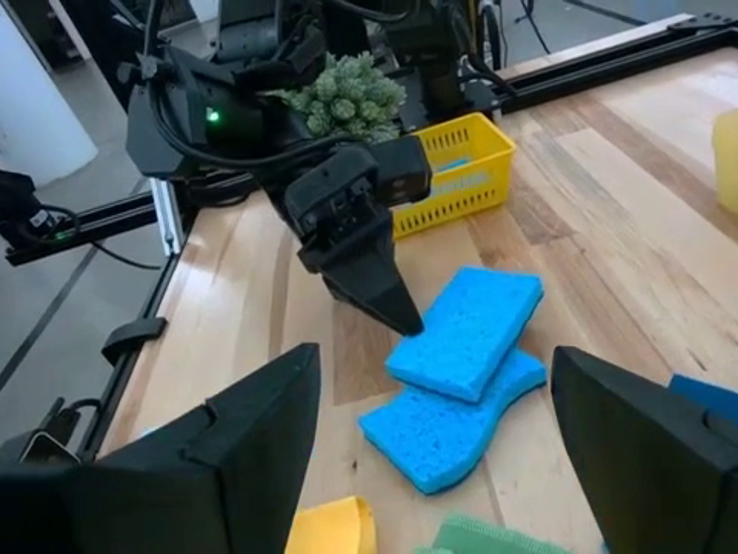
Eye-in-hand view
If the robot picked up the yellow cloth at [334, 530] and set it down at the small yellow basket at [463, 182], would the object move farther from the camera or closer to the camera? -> Farther.
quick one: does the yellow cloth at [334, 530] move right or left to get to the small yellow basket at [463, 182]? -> Right.
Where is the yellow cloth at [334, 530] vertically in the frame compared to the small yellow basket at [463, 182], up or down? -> Down.
